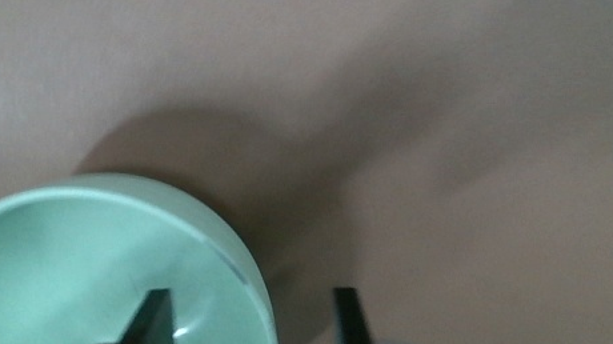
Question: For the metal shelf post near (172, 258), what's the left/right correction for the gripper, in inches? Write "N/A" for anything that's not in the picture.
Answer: N/A

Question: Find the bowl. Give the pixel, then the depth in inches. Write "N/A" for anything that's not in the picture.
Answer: (97, 287), 8.7 in

